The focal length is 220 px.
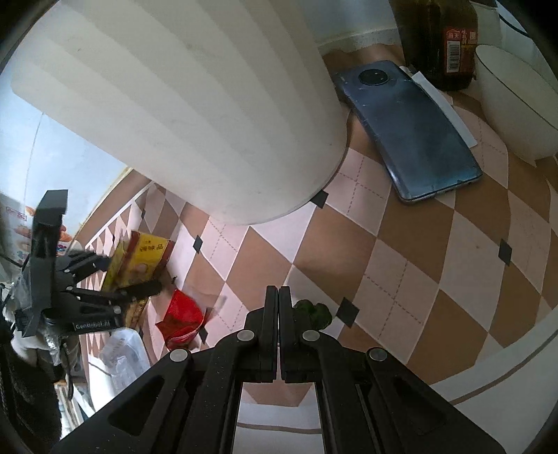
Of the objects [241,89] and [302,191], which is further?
[302,191]

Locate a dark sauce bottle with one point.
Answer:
[442,38]

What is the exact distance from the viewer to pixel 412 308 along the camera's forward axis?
0.110m

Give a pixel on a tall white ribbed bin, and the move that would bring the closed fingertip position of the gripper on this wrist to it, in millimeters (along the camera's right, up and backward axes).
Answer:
(192, 105), offset (-38, 92, 56)

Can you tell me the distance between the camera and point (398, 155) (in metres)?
0.133

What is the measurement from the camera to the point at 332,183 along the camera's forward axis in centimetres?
15.9

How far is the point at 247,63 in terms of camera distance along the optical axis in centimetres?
6.9

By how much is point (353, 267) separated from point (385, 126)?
11.4 cm

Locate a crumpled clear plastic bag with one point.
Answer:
(122, 352)

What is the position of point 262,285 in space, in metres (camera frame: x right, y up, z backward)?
(-0.013, -0.037, -0.163)

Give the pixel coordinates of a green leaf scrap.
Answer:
(314, 310)

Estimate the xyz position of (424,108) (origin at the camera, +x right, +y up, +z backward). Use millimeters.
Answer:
(125, 111, -129)

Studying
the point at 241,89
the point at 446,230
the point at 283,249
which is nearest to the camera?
the point at 241,89

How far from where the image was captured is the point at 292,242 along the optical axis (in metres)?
0.161

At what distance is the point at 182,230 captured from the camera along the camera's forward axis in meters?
0.220

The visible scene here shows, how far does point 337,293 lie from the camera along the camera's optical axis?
0.445 feet

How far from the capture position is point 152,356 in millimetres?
198

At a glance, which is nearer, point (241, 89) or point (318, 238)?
point (241, 89)

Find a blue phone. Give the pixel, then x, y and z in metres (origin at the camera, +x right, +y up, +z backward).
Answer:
(415, 129), at (0.108, 0.086, -0.130)

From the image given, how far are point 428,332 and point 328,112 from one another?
0.155 m

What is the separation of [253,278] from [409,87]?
230 millimetres

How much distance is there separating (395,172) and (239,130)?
109 millimetres

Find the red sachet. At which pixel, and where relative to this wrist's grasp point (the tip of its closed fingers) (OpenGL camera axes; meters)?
(181, 314), offset (-0.099, -0.040, -0.059)
